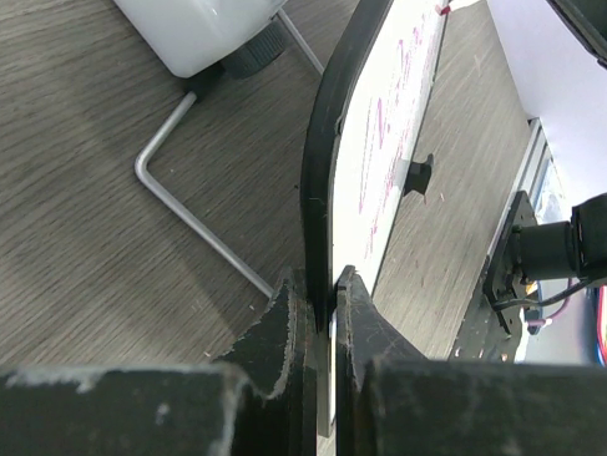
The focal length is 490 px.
**The surface at (124,162) from the surface at (224,246), distance? I need it in millimetres.**
61

**What's the z-distance of the surface at (303,325) from the camera? I need it in millimetres.**
102

**What's the range from the camera to the surface at (124,162)? I need it in millimetres.**
210

**At what distance from the camera does the surface at (69,191) appear? I need it in millimetres.**
192

**Compute the norm of the vector from the surface at (69,191) to the surface at (41,285). I need it in millimetres.**
37

**Depth to the surface at (597,351), please. I need it in millimetres.**
765

